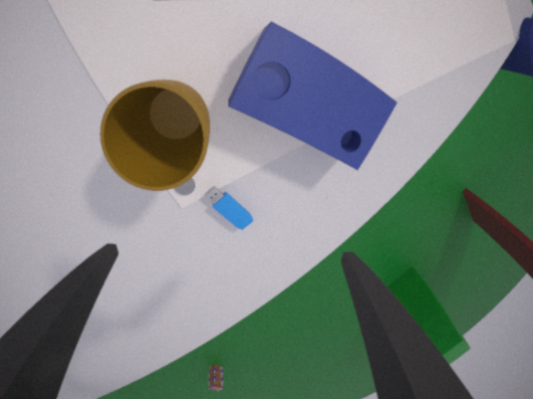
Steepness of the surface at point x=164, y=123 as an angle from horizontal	0 degrees
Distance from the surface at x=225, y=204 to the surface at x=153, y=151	8.2cm
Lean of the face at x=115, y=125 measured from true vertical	1 degree
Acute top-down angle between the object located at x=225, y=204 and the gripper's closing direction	47 degrees
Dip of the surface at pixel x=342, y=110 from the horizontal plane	0 degrees
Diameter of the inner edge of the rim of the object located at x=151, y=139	5.7cm
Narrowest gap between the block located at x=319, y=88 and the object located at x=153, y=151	1.4cm
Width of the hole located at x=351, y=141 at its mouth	1.8cm
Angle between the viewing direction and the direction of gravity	31 degrees
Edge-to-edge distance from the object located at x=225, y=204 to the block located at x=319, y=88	7.3cm
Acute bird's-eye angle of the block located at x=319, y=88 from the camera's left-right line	28 degrees
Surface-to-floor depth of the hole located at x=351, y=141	1.8cm
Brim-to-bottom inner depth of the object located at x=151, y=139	7.2cm
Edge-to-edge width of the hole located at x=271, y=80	2.6cm
